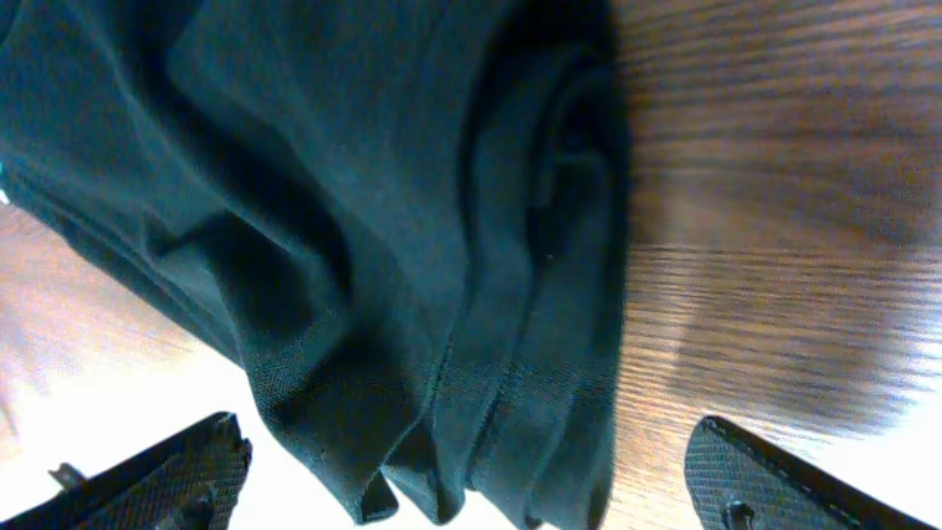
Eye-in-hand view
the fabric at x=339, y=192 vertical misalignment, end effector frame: 4 centimetres up.
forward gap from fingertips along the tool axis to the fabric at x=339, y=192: 5 centimetres.
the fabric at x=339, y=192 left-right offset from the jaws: 3 centimetres to the left.
